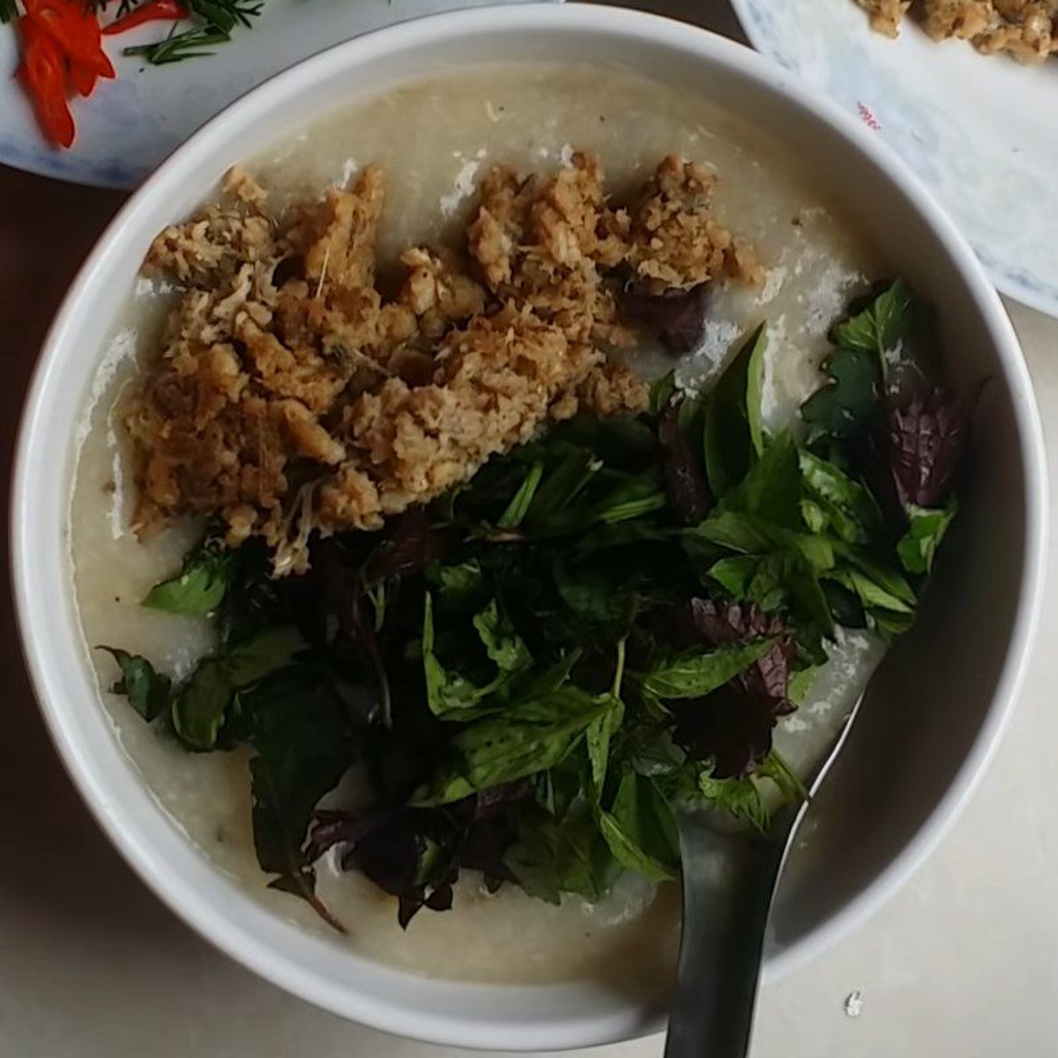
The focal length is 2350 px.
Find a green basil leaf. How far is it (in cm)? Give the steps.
Position in the image: (512, 745)
Edge pixels: (411, 802), (607, 700)
Size in pixels = √((607 − 411)² + (802 − 700)²) = 221 px
Physical size ≈ 3.3 cm
Depth = focal length × physical size / size in pixels = 2350 × 3.3 / 221 = 35.1 cm
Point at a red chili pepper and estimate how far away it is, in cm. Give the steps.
Position in the image: (45, 82)
Edge pixels: (28, 17), (62, 146)
Size in pixels = √((62 − 28)² + (146 − 17)²) = 133 px
Physical size ≈ 2.3 cm
Depth = focal length × physical size / size in pixels = 2350 × 2.3 / 133 = 40.6 cm
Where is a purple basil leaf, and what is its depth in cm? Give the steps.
Position in the image: (742, 697)
Edge pixels: (728, 776), (746, 606)
Size in pixels = √((746 − 728)² + (776 − 606)²) = 171 px
Physical size ≈ 2.6 cm
Depth = focal length × physical size / size in pixels = 2350 × 2.6 / 171 = 35.7 cm
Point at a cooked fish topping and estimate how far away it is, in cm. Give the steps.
Position in the image: (406, 360)
Edge pixels: (131, 434), (724, 228)
Size in pixels = √((724 − 131)² + (434 − 228)²) = 628 px
Physical size ≈ 9.6 cm
Depth = focal length × physical size / size in pixels = 2350 × 9.6 / 628 = 35.9 cm
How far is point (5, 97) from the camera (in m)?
0.402
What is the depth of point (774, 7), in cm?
40.0
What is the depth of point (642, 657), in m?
0.354
